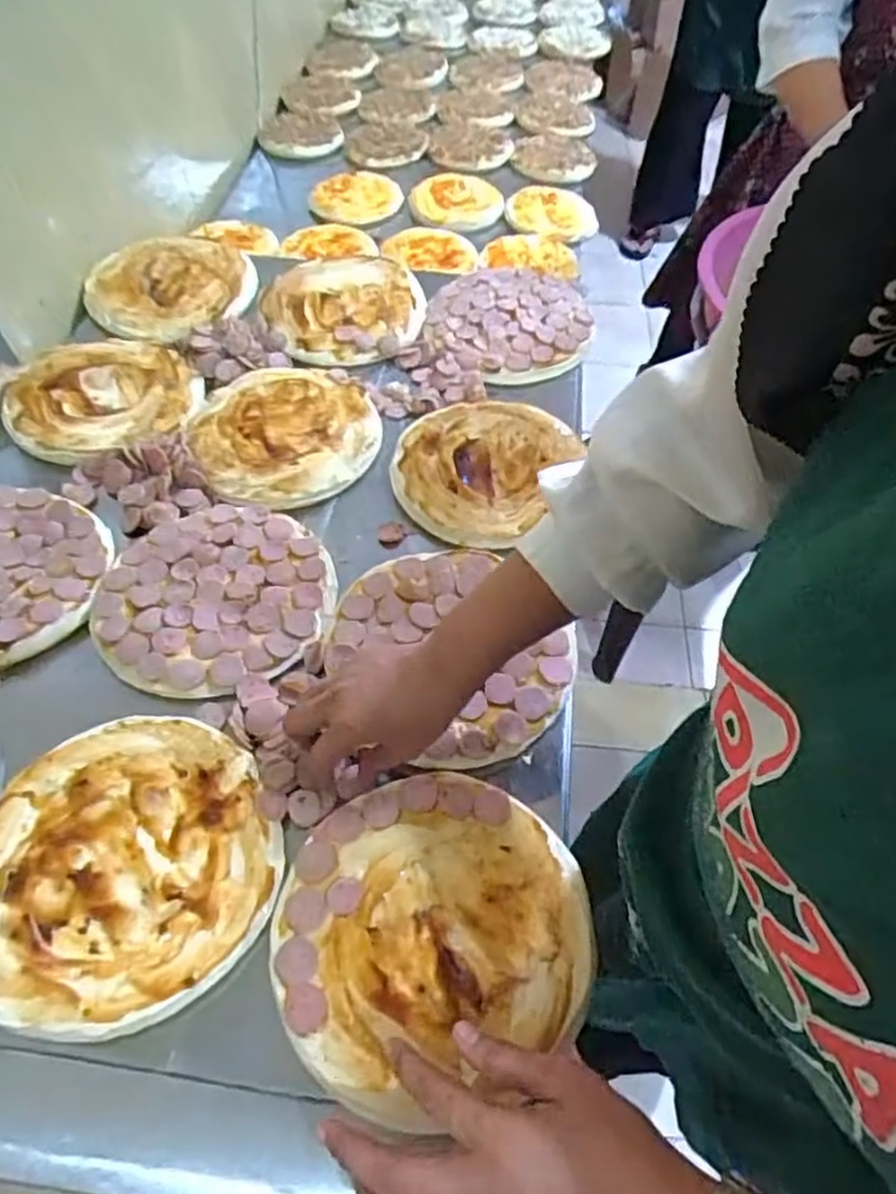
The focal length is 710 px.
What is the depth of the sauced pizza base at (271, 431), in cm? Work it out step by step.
Endpoints: (183, 436), (383, 436)
Real size ≈ 20.7 cm
Size in pixels = 383 − 183 = 200 px
Depth = focal length × real size ÷ size in pixels = 710 × 20.7 ÷ 200 = 73.5 cm
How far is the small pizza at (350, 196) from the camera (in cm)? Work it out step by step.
Endpoints: (309, 199), (405, 199)
Real size ≈ 15.9 cm
Size in pixels = 405 − 309 = 96 px
Depth = focal length × real size ÷ size in pixels = 710 × 15.9 ÷ 96 = 117.6 cm
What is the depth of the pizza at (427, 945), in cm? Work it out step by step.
Endpoints: (431, 773), (431, 1136)
Real size ≈ 23.6 cm
Size in pixels = 1136 − 773 = 363 px
Depth = focal length × real size ÷ size in pixels = 710 × 23.6 ÷ 363 = 46.2 cm
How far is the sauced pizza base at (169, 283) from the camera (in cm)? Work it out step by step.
Endpoints: (92, 321), (244, 253)
Real size ≈ 20.4 cm
Size in pixels = √((244 − 92)² + (321 − 253)²) = 167 px
Depth = focal length × real size ÷ size in pixels = 710 × 20.4 ÷ 167 = 86.7 cm
